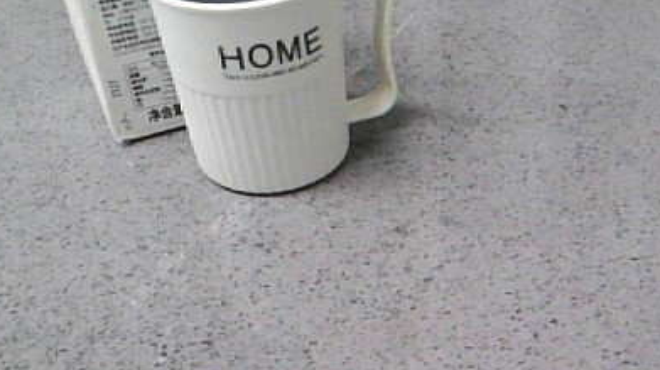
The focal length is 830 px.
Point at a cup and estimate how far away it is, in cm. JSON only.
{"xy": [247, 9], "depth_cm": 33.0}
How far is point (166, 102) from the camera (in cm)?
42.5
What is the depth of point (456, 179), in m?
0.404
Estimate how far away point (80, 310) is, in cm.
34.0
